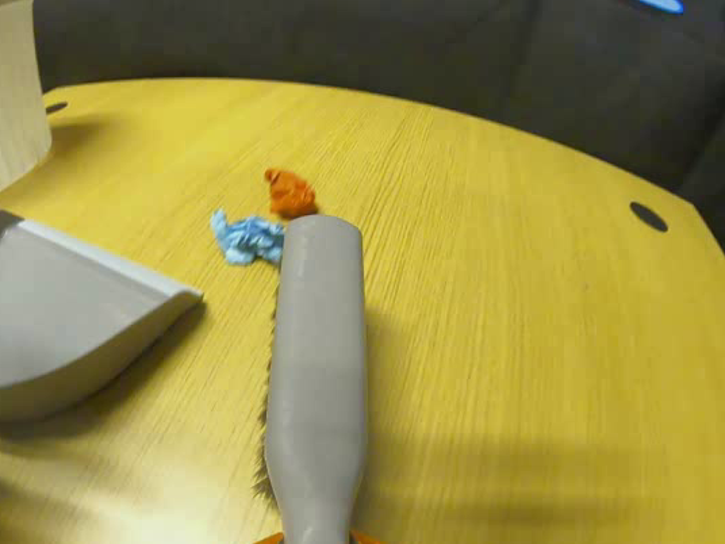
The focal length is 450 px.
Prompt: camera distance: pixel (456,236) less than pixel (395,126)? Yes or no?
Response: Yes

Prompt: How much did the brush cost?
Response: I can't tell its price from the photo.

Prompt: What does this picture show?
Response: A grey brush and a grey dustpan are on a yellowish wooden table, with crumpled orange and blue pieces near the brush and part of a pale, curved object at the left edge.

Prompt: Tell which is farther away: pixel (387,177) or the dustpan at (31,324).
Response: Of pixel (387,177) and the dustpan at (31,324), the more remote from the camera is pixel (387,177).

Prompt: How far is pixel (158,140) from me, looking through this camera?
Response: Pixel (158,140) has a depth from the camera of 38.3 cm.

Prompt: Which of the two, pixel (448,265) or pixel (575,459), is further from the camera?
Response: Between pixel (448,265) and pixel (575,459), the one lying at greater depth is pixel (448,265).

